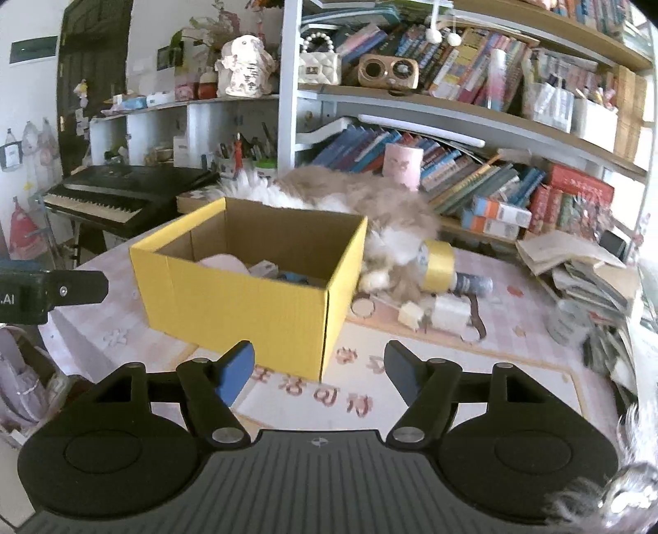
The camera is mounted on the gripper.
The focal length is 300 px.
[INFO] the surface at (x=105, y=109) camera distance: 1.057 m
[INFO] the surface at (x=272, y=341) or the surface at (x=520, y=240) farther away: the surface at (x=520, y=240)
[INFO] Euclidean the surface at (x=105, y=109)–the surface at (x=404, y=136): 1.367 m
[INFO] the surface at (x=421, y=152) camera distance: 0.645 m
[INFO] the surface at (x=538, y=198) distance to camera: 0.606 m
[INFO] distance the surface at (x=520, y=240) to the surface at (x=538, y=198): 0.129 m
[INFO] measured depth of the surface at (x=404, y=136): 0.707 m
